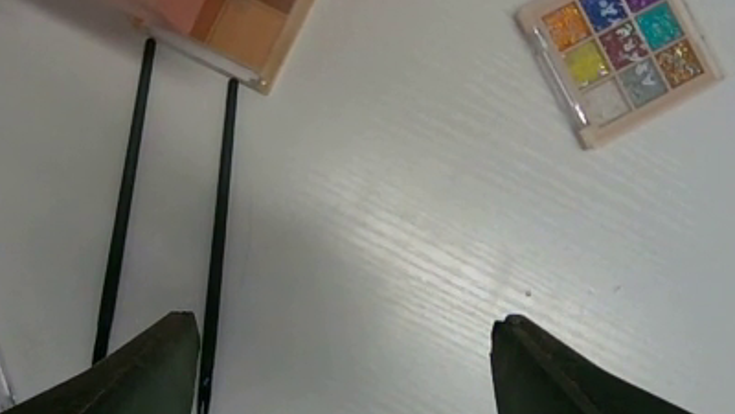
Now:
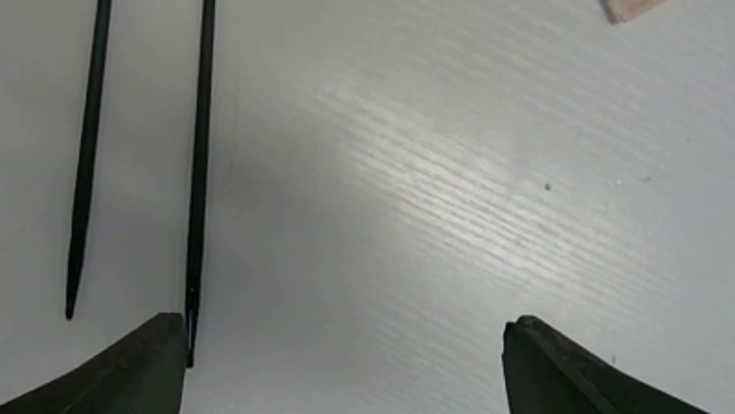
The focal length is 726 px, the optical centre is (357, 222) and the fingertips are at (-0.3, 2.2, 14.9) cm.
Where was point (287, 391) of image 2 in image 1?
out of view
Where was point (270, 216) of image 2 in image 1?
[277, 316]
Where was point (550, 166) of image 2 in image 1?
[530, 275]
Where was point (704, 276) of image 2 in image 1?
[672, 377]
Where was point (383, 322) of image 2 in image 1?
out of view
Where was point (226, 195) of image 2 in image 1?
[239, 298]
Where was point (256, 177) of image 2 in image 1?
[265, 282]
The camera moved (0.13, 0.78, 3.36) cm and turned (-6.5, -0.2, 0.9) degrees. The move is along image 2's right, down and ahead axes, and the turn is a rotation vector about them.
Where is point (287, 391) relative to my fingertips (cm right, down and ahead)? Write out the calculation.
Match in image 1: out of view, so can't triangulate
Depth ≈ 29.3 cm
Right of the camera = (x - centre x) × depth / focal length = (287 - 357) × 29.3 / 726 = -2.8 cm
Down from the camera = (y - centre y) × depth / focal length = (391 - 222) × 29.3 / 726 = 6.8 cm
Offset = (right, down, depth) - fingertips = (-2.8, 6.8, 29.3) - (-0.3, 2.2, 14.9) = (-2.5, 4.6, 14.4) cm
Would the fingertips close on that exact spot? no
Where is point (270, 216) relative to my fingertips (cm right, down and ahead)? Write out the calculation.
Match in image 1: (277, 316)
Lens distortion: small
Corrected for the turn = (277, 316) rotated by (6.5, 0.2, -0.9) degrees = (281, 234)
Parallax in y = 234 - 216 = 18 px
Pixels from centre = 234 - 222 = 12 px
Depth = (focal length × move down - pixels from centre × move ahead) / parallax = (726 × 0.78 - 12 × 3.36) / 18 = (566.28 - 40.32) / 18 = 525.96 / 18 = 29.2 cm
Right of the camera = (x - centre x) × depth / focal length = (270 - 357) × 29.2 / 726 = -3.5 cm
Down from the camera = (y - centre y) × depth / focal length = (216 - 222) × 29.2 / 726 = -0.2 cm
Offset = (right, down, depth) - fingertips = (-3.5, -0.2, 29.2) - (-0.3, 2.2, 14.9) = (-3.2, -2.4, 14.3) cm
Would the fingertips close on that exact spot? no
